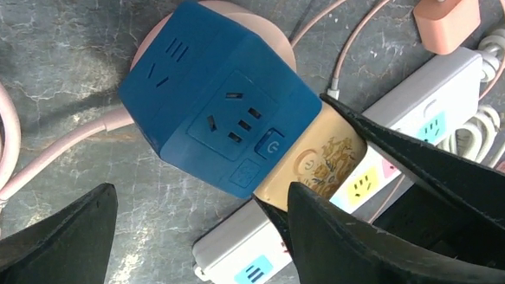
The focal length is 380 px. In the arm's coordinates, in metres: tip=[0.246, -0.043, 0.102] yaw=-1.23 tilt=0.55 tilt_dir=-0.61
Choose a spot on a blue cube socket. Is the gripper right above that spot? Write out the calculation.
Blue cube socket: pixel (222, 107)
Going straight down, the gripper lands at: (192, 179)
Offset right in the picture ~ 0.014 m
Offset up in the picture ~ 0.029 m
Picture right, in the arm's axes = (cos(yaw), sin(yaw)) = (cos(-1.23), sin(-1.23)) = (0.334, -0.942)
Picture up, in the arm's axes = (-sin(yaw), cos(yaw)) = (0.942, 0.334)
Move = offset right * picture right + offset up * picture up = 0.014 * (0.334, -0.942) + 0.029 * (0.942, 0.334) = (0.032, -0.004) m
Goal = tip + move = (0.246, -0.043) + (0.032, -0.004) = (0.278, -0.047) m
Distance to move = sqrt(0.032**2 + (-0.004)**2) = 0.032 m
Lined up (within 0.02 m)? 0.032 >= 0.02, so no
